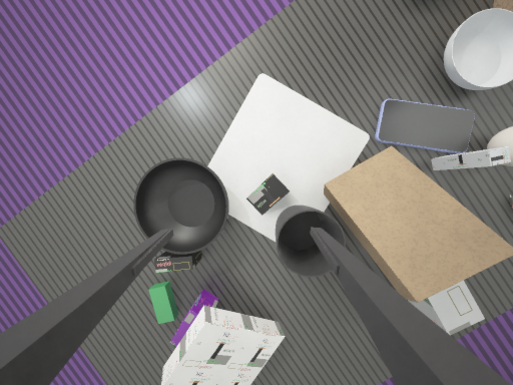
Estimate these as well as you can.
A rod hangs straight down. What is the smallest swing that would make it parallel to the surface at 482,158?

~0 degrees

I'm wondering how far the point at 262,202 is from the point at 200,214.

~12.1 cm

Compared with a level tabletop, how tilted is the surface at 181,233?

~37 degrees

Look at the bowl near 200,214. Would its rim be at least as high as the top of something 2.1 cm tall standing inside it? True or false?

True

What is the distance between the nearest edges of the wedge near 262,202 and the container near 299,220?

~2.0 cm

